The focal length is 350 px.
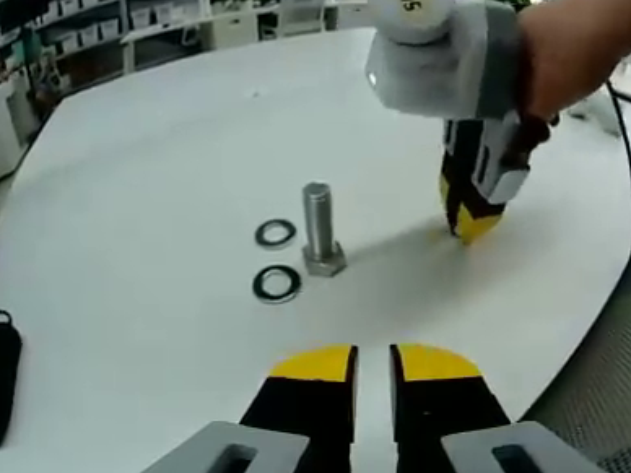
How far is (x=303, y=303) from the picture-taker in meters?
0.24

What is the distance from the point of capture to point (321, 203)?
0.729 ft

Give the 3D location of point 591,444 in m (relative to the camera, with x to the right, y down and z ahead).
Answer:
(0.152, 0.133, 0.126)

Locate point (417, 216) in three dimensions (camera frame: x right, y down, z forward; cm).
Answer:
(9.1, -1.7, 29.9)

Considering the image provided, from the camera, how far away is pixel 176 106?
0.58m

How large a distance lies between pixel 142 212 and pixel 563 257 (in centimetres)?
41.0

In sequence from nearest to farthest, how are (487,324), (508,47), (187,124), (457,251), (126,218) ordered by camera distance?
(508,47) → (487,324) → (457,251) → (126,218) → (187,124)

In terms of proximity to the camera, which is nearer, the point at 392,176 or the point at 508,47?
the point at 508,47

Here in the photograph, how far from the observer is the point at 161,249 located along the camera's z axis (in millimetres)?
292

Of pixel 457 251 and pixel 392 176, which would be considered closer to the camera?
pixel 457 251

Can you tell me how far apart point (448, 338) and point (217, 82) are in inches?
27.09

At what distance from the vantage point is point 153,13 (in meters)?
3.62

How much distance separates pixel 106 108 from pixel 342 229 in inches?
26.42

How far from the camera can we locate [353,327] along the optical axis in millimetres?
222

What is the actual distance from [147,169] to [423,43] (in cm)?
38.4

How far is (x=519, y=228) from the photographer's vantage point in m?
0.27

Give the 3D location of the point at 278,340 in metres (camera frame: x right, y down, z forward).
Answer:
(-0.025, 0.068, 0.219)

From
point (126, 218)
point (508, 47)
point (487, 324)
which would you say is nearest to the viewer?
point (508, 47)

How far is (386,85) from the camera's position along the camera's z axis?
0.16 metres

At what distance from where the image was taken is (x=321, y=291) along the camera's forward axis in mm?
247

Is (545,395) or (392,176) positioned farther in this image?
(392,176)

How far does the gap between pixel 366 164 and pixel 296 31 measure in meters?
2.71

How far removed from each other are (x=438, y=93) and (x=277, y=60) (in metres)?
0.75
